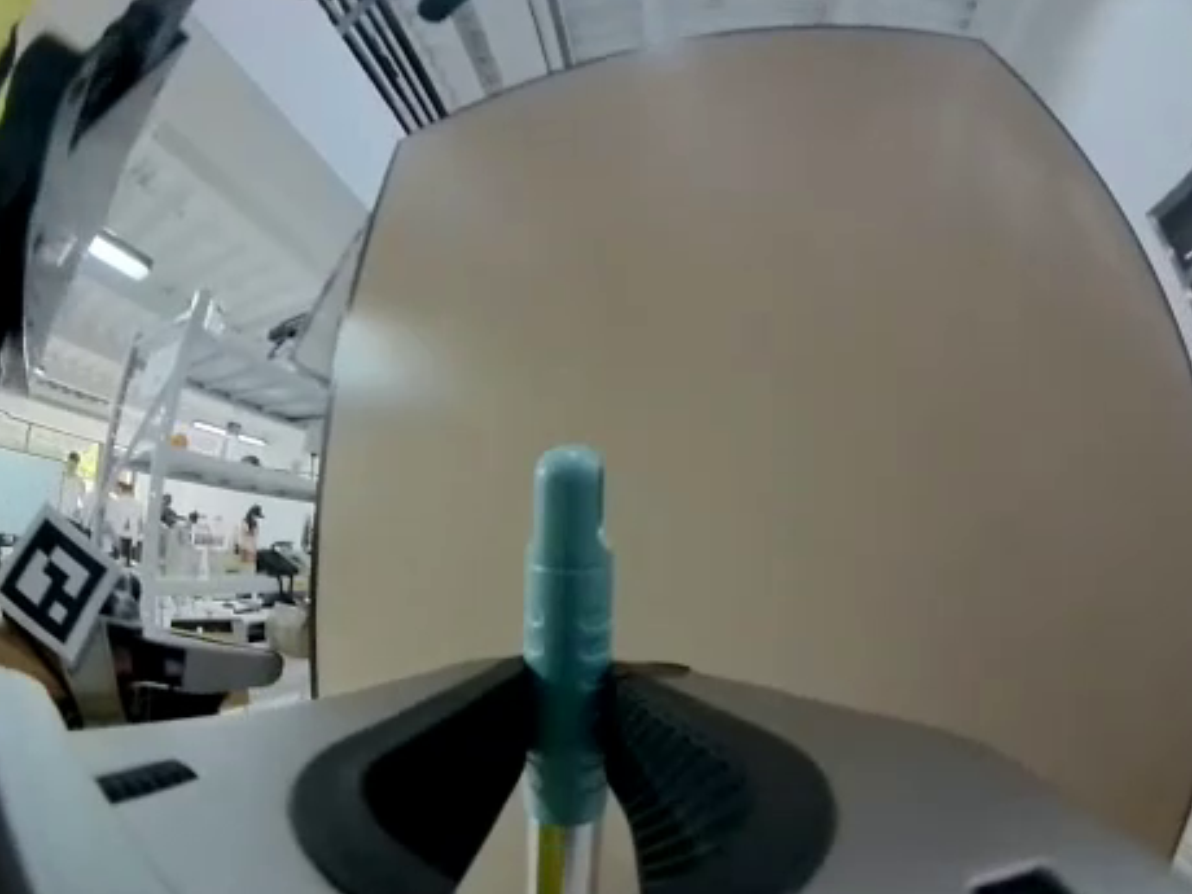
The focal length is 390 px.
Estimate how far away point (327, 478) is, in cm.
38.8
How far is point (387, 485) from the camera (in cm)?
35.4
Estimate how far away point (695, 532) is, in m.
0.255
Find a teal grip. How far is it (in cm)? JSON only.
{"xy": [568, 561], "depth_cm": 9.4}
